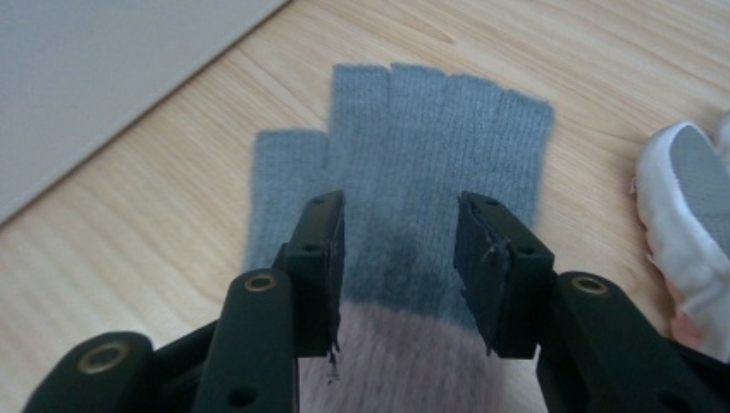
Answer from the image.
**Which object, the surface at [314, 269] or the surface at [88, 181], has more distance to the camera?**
the surface at [88, 181]

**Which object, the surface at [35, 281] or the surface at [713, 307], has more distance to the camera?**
the surface at [35, 281]

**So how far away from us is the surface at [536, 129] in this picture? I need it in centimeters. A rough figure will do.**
15 cm

